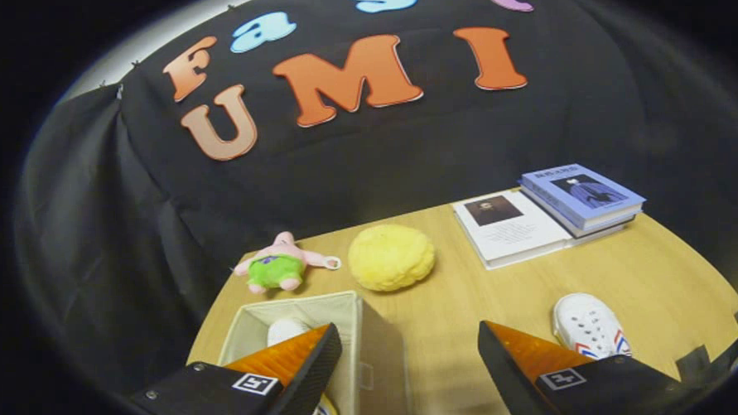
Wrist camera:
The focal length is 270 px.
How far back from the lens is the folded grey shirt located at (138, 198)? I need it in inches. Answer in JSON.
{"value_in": null}
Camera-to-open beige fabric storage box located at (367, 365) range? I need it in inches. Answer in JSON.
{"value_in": 8.7}
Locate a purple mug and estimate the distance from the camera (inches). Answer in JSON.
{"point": null, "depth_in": null}
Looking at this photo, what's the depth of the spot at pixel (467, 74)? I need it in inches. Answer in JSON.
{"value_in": 25.8}
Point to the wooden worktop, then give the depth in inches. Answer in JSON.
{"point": [450, 316], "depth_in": 14.9}
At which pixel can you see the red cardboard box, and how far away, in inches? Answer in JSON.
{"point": null, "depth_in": null}
